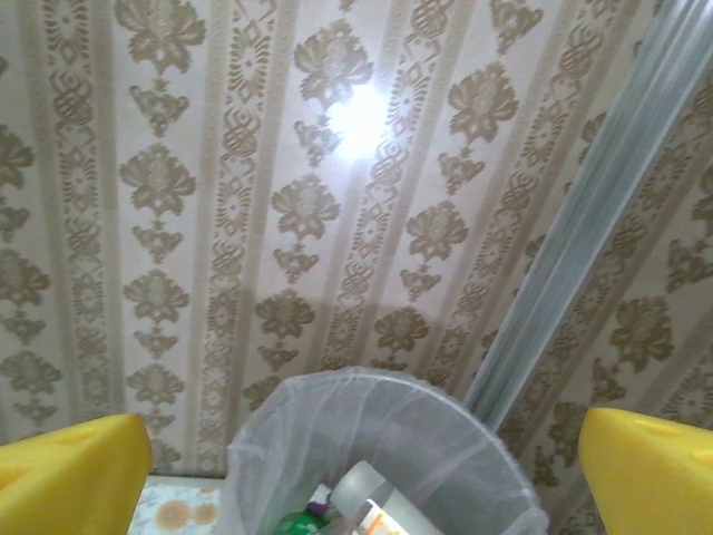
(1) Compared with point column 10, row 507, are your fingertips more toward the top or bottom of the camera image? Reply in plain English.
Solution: The fingertips are closer to the top edge than point column 10, row 507.
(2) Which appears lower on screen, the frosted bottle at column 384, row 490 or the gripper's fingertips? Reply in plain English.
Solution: In the 2D image, the frosted bottle at column 384, row 490 appears lower than the gripper's fingertips.
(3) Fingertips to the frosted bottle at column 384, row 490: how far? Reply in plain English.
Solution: 42.2 centimetres in a straight line.
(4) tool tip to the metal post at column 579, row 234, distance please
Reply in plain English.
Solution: Around 42.6 centimetres, I'd say.
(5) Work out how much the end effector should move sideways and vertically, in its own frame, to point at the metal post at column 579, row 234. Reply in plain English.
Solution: It's 22.9 centimetres to the right and 8.7 centimetres down in the gripper's frame.
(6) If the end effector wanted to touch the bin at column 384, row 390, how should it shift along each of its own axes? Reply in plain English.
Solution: The TCP reaches the bin at column 384, row 390 after a tool-frame translation of 2.8 centimetres to the right, 24.9 centimetres down and 30.1 centimetres forward.
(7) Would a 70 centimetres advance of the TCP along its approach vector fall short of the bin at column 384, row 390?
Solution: No.
